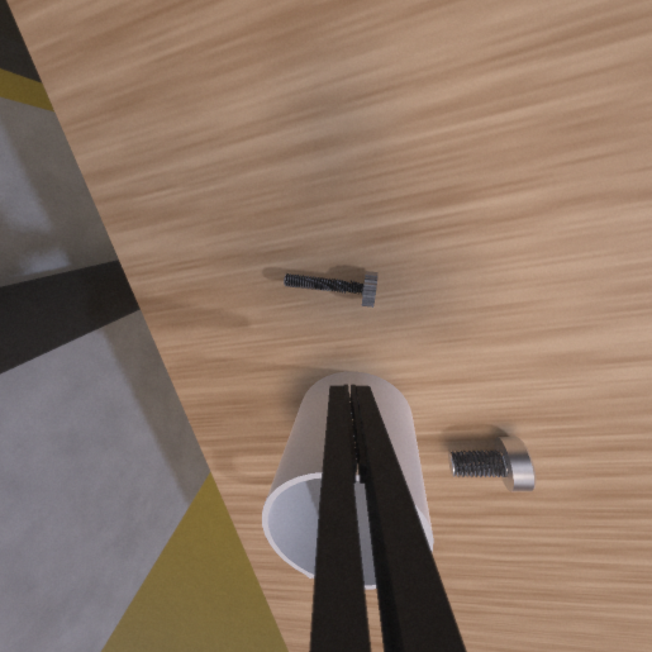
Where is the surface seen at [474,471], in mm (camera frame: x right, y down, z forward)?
(90, 89, 184)

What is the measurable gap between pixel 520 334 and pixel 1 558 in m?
0.57

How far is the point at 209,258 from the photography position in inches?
7.04

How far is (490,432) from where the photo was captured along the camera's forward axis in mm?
197

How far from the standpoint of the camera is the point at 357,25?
126 mm

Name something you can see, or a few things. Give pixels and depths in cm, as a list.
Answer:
- mug (305, 462): 13.3 cm
- bolt (498, 463): 18.1 cm

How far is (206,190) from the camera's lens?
0.16 m

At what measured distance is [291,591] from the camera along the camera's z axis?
0.30m

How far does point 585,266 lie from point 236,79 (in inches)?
7.77

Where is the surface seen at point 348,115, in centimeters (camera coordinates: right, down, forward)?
(1.1, -10.1, 13.9)

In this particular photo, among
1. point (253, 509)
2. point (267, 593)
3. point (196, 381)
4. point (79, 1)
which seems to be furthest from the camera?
point (267, 593)

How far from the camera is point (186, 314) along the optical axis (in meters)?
0.20

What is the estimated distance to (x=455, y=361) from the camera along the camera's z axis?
0.593ft

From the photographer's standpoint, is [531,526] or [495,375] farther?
[531,526]

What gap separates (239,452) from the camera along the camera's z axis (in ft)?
0.79

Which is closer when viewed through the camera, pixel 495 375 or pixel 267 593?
pixel 495 375

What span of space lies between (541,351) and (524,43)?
147 mm

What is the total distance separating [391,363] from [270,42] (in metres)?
0.18
